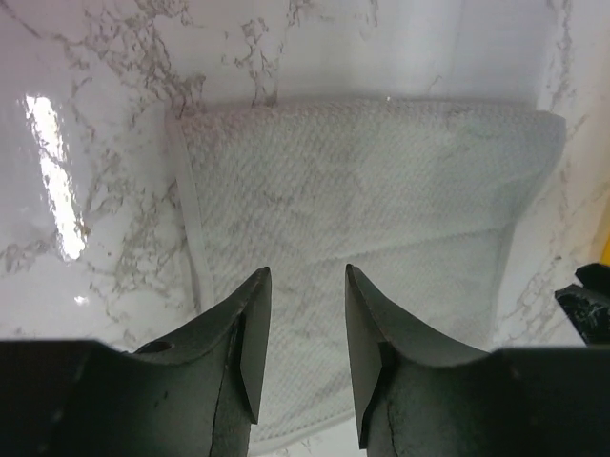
**Question:** In this wrist-cam shot, is the towel at 407,190 on the left or the right side of the fingers?
**Answer:** right

**Question:** Question for the scene: gripper goes 4 cm ahead in its facing direction — is the towel at 407,190 still beyond it?
**Answer:** yep

